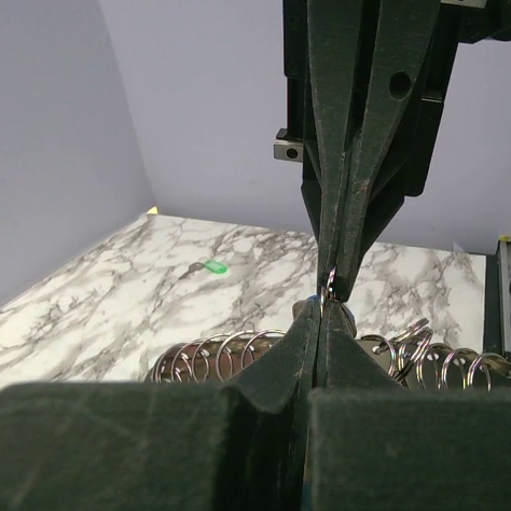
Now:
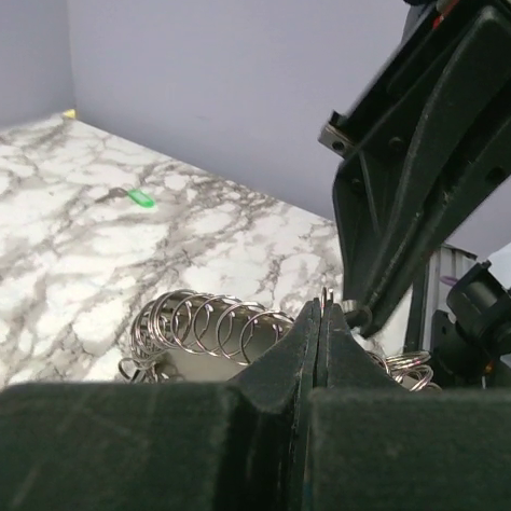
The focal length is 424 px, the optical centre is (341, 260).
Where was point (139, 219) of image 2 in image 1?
[216, 285]
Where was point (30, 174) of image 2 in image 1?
[127, 268]
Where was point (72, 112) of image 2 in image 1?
[154, 209]
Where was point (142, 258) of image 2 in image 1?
[222, 319]
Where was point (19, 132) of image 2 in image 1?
[117, 236]
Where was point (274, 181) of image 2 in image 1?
hidden
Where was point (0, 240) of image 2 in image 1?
[110, 329]
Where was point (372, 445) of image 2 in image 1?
on the gripper
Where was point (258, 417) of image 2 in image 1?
on the gripper
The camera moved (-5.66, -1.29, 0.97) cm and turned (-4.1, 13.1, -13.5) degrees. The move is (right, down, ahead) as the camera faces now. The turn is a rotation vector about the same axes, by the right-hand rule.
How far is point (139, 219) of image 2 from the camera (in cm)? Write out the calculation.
Same point in image 1: (216, 285)
Lens distortion: small
Corrected for the turn = (216, 285) rotated by (4.1, -13.1, 13.5) degrees = (103, 211)
Parallax in x = 103 - 139 = -36 px
Pixels from centre = 103 - 341 = -238 px
Depth = (focal length * move right - pixels from centre * move ahead) / parallax = (424 * (-5.66) - (-238) * 0.97) / (-36) = (-2399.84 - (-230.86)) / (-36) = -2168.98 / (-36) = 60.2 cm
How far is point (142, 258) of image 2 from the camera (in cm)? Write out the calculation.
Same point in image 1: (222, 319)
Lens distortion: small
Corrected for the turn = (222, 319) rotated by (4.1, -13.1, 13.5) degrees = (102, 249)
Parallax in x = 102 - 142 = -40 px
Pixels from centre = 102 - 341 = -239 px
Depth = (focal length * move right - pixels from centre * move ahead) / parallax = (424 * (-5.66) - (-239) * 0.97) / (-40) = (-2399.84 - (-231.83)) / (-40) = -2168.01 / (-40) = 54.2 cm
